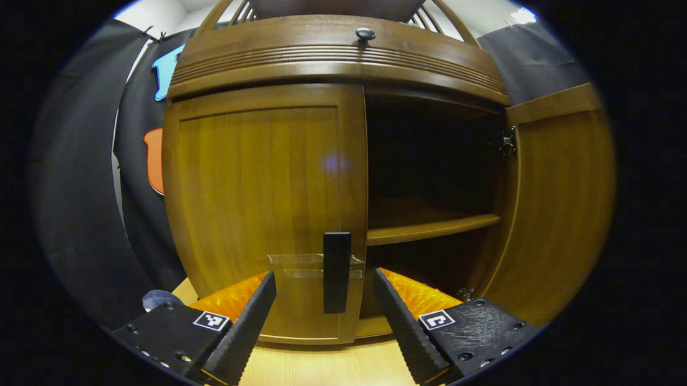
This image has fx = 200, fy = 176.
Question: Tell me the distance from the viewpoint to the door handle at (336, 271). Answer in inches. Round it. Just the number.
Answer: 8

Question: Determine whether the spot at (457, 117) is positioned farther from the camera than the cabinet at (332, 48). True or false?
Answer: True

Question: Estimate the distance between the camera and the spot at (407, 170). Answer in inches. Round it. Just the number.
Answer: 20

Question: Need depth of the spot at (353, 135) from the camera. Answer in inches. Round it. Just the number.
Answer: 8

